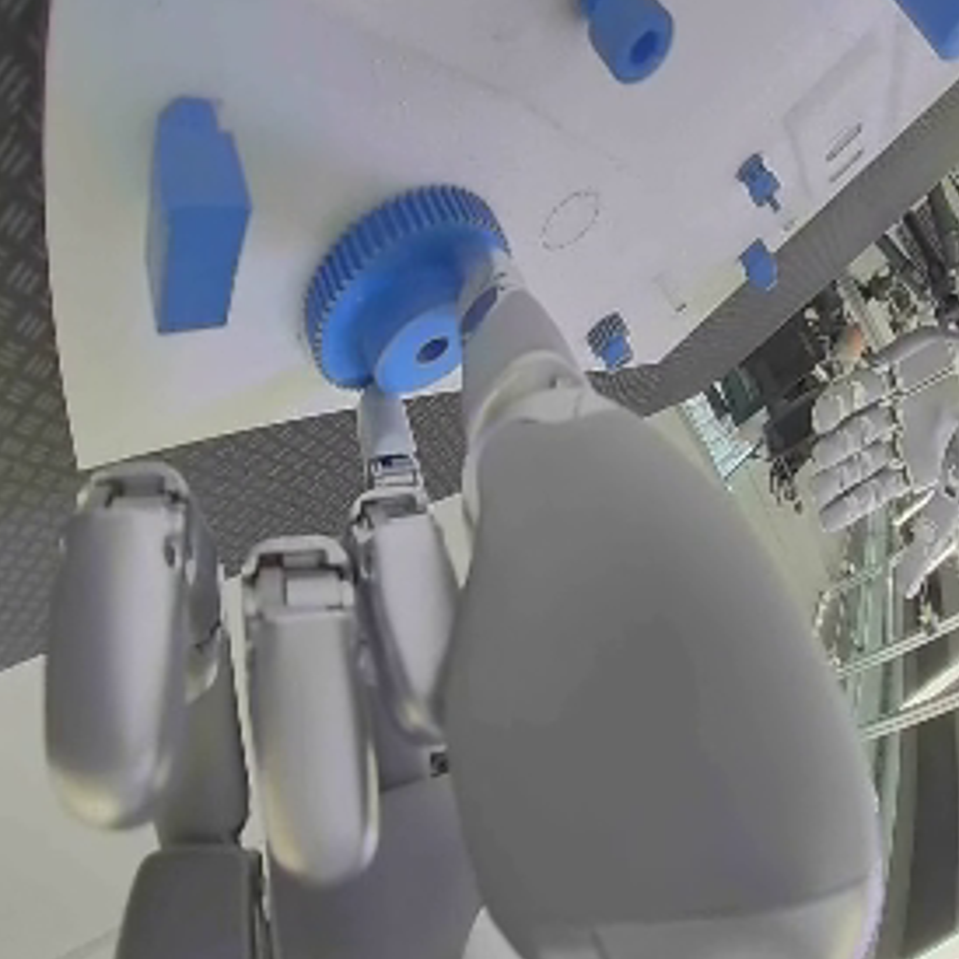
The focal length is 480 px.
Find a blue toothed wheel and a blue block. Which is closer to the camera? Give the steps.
Blue toothed wheel: at (383, 306), depth ≈ 11.0 cm
Blue block: at (201, 201), depth ≈ 5.1 cm
Compare the depths: 5.1 < 11.0
Closer: blue block
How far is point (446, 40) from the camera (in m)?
0.073
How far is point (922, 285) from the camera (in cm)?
60.5
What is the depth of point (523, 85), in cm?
9.1
